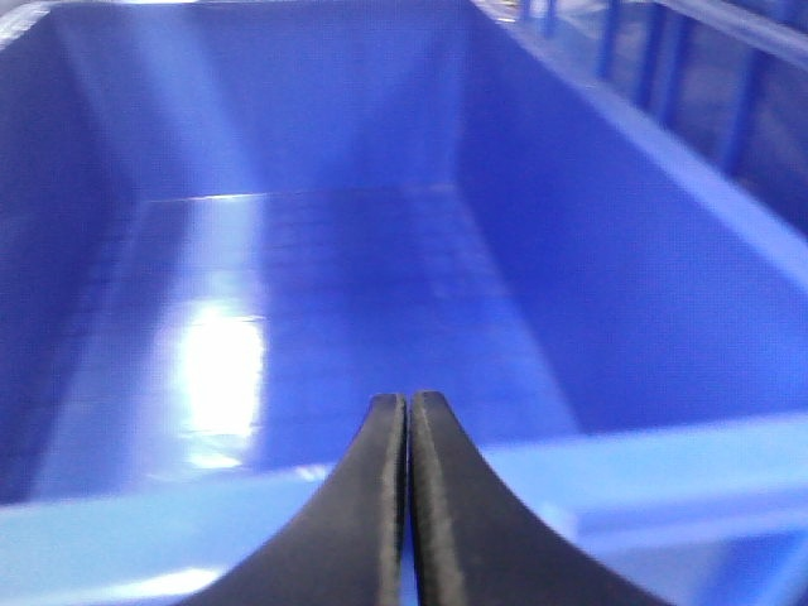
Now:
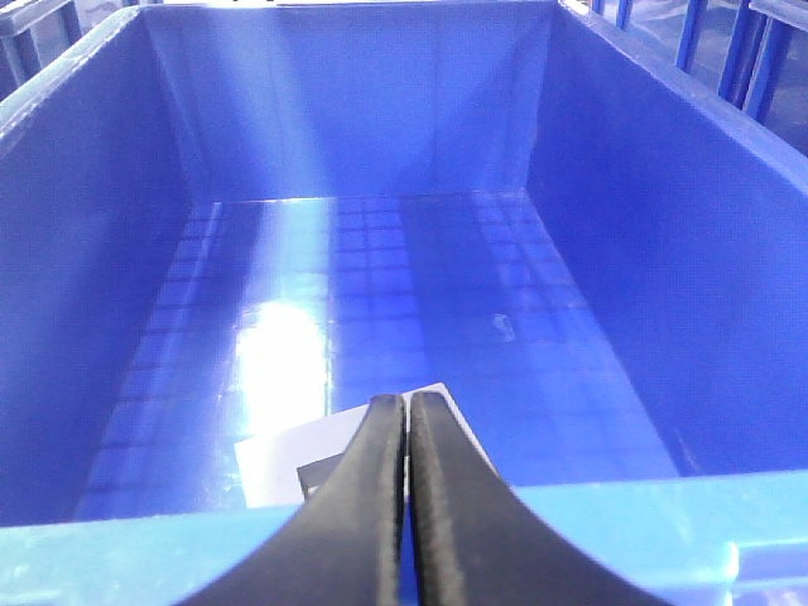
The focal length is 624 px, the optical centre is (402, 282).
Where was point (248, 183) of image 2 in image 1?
[174, 181]
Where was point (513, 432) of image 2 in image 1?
hidden
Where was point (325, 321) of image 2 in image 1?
[254, 317]
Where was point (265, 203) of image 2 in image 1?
[193, 201]
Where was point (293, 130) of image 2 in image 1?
[217, 127]
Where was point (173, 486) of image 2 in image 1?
[95, 490]
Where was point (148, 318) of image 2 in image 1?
[68, 322]
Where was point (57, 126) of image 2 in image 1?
out of view
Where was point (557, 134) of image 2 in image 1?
[478, 129]
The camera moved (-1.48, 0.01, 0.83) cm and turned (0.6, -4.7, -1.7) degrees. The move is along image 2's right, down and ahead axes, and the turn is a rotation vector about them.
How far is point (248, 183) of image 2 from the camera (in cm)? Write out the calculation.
In image 1: (174, 181)
Lens distortion: small
Without the rotation = (174, 181) rotated by (-0.6, 4.7, 1.7) degrees = (234, 184)
Parallax in x = 234 − 248 = -14 px
Pixels from centre = 234 − 402 = -168 px
Depth = (focal length × move right − pixels from centre × move ahead) / parallax = (624 × (-1.48) − (-168) × 0.83) / (-14) = (-923.52 − (-139.44)) / (-14) = -784.08 / (-14) = 56.0 cm
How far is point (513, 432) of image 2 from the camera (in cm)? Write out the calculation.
In image 1: hidden, so can't triangulate
Depth ≈ 35.7 cm
